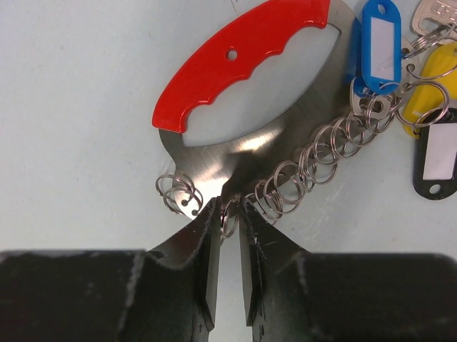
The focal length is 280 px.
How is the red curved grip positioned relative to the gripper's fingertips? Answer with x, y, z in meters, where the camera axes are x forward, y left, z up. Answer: 0.001, -0.016, 0.092
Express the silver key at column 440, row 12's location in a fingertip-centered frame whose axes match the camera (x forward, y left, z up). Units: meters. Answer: -0.009, -0.107, 0.098
